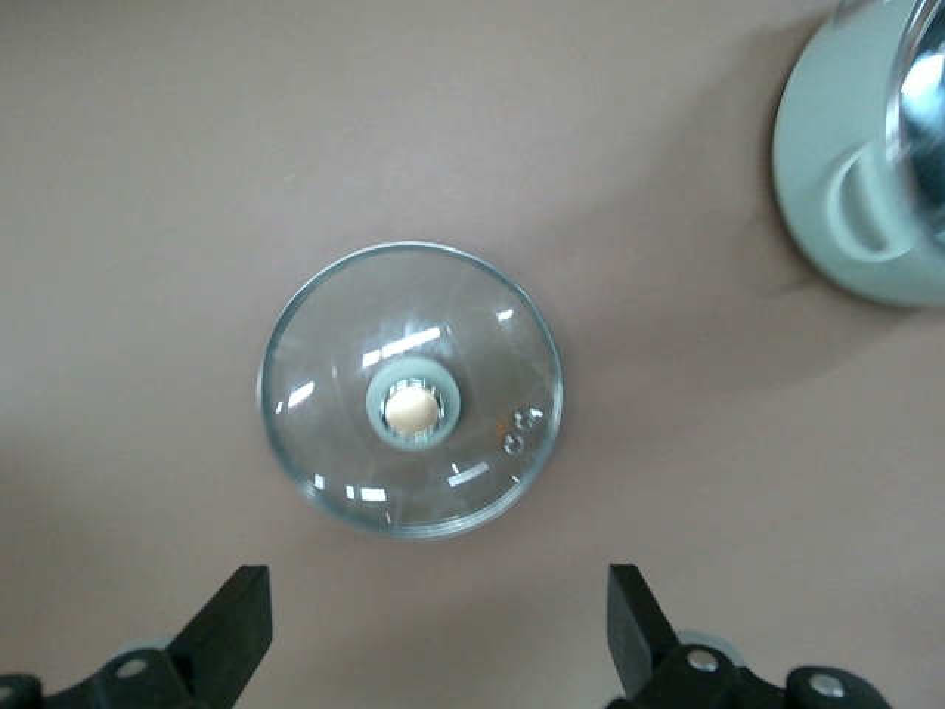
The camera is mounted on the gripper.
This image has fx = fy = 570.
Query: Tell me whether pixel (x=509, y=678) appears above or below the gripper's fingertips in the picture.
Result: In the picture, pixel (x=509, y=678) is below the gripper's fingertips.
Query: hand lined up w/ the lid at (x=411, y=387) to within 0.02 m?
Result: no
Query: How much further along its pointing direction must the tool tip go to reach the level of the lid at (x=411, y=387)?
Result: 10.1 in or so.
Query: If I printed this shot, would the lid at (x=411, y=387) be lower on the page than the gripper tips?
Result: No.
